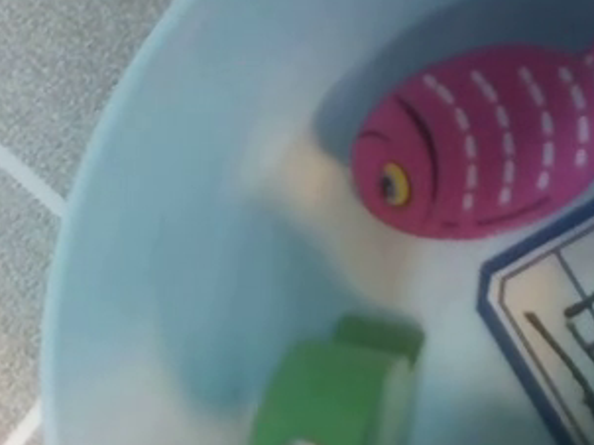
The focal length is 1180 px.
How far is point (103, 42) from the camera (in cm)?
17.3
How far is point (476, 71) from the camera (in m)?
0.149
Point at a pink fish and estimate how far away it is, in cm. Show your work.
Pixel: (502, 132)
Edges: (490, 49), (536, 220)
Apparent span = √((536 − 490)² + (220 − 49)²) = 177 px
Physical span ≈ 2.3 cm
Distance from the camera = focal length × physical span / apparent span = 1180 × 2.3 / 177 = 15.3 cm
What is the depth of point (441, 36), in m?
0.150
